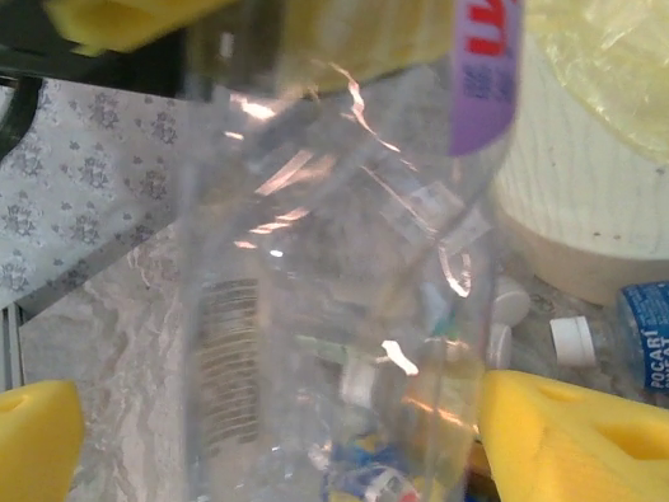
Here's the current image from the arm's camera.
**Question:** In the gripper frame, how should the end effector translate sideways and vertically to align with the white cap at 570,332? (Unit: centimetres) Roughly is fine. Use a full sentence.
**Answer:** The in-plane displacement from the gripper axis to the white cap at 570,332 amounts to 18 cm right and 13 cm down.

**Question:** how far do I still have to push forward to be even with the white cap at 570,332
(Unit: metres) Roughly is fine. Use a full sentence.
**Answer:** Measured along the approach axis, the fingertips are short of the white cap at 570,332 by 0.17 m.

